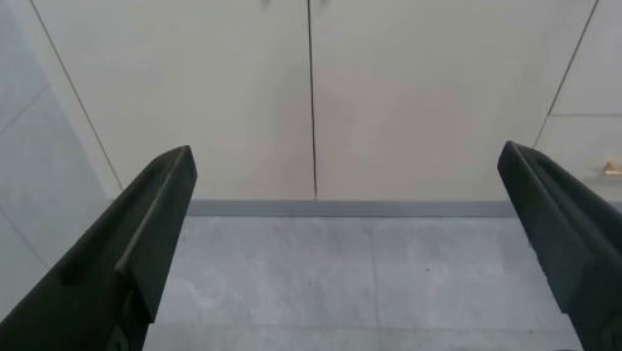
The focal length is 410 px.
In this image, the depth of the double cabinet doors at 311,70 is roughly 67.7 centimetres.
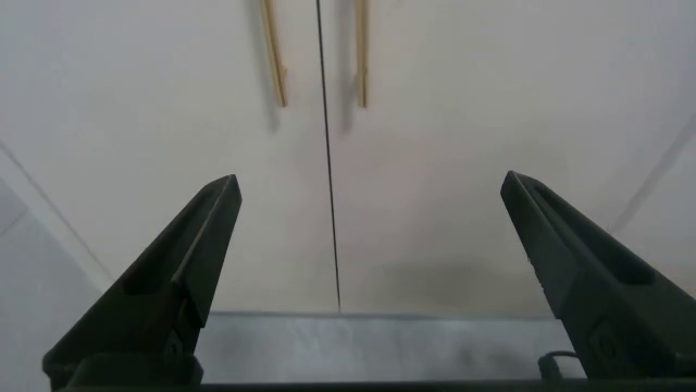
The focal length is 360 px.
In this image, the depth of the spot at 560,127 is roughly 39.2 centimetres.
